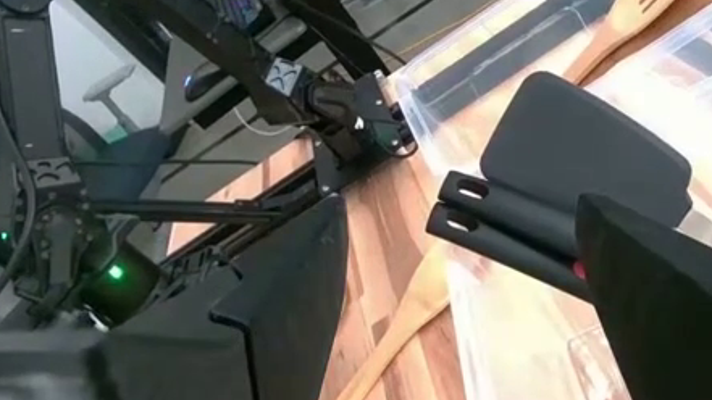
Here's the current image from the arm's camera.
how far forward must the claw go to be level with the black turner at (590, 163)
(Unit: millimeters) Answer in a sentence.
The forward offset of the black turner at (590, 163) from the gripper's fingertips along the tool axis is 192mm.
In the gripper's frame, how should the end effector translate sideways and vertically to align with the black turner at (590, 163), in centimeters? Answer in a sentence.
To center the black turner at (590, 163) on the tool axis, the gripper moves 9.2cm right and 7.8cm down.
